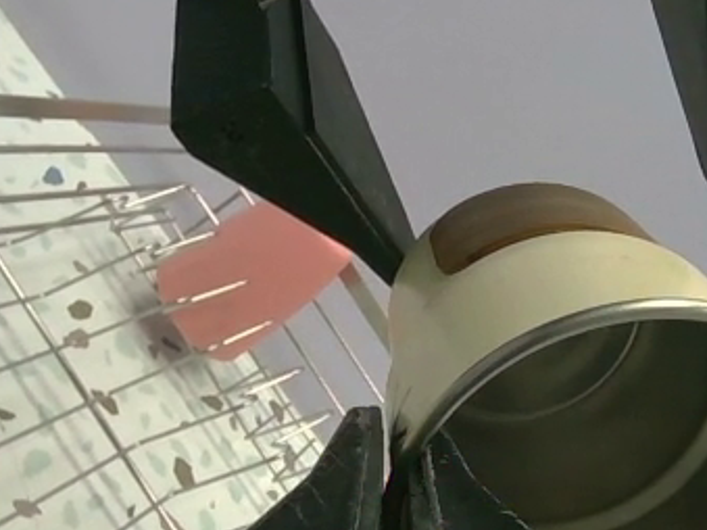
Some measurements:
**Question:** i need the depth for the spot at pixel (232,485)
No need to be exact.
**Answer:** roughly 51 centimeters

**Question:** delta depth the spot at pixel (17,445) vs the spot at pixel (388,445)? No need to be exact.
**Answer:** roughly 27 centimeters

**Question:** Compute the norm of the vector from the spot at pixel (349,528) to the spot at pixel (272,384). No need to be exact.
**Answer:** roughly 52 centimeters

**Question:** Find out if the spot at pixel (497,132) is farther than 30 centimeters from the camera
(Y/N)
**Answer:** Y

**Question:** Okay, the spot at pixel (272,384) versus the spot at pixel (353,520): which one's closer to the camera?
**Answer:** the spot at pixel (353,520)

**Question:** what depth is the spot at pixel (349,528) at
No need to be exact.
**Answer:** roughly 9 centimeters

